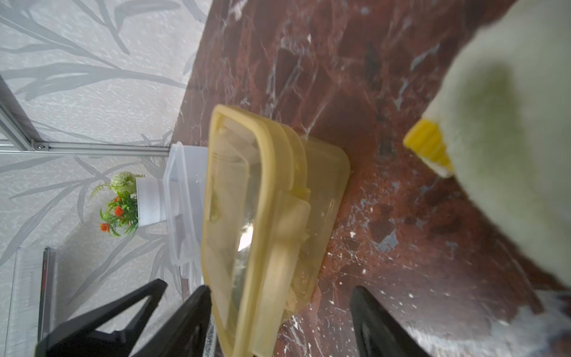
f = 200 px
Identify whichever of the spot at (154, 272) and the spot at (271, 75) lies farther from the camera.
The spot at (154, 272).
From the camera, how far is the spot at (84, 169), in cm?
Approx. 71.4 centimetres.
Is the spot at (167, 60) or is the spot at (78, 212) the farther one from the camera?
The spot at (78, 212).
In this picture, how far from the camera is the spot at (213, 88), in cm?
Approx. 36.6 centimetres.
Quick check: how far is the spot at (84, 169) from the spot at (108, 240), in cm?
Approx. 25.1 centimetres.
Check whether the distance from the camera to the spot at (108, 240) exceeds 30 centimetres. (Y/N)
Y.
How far are the spot at (213, 88) and the spot at (271, 75) from each other, in cm?
Approx. 18.8 centimetres.
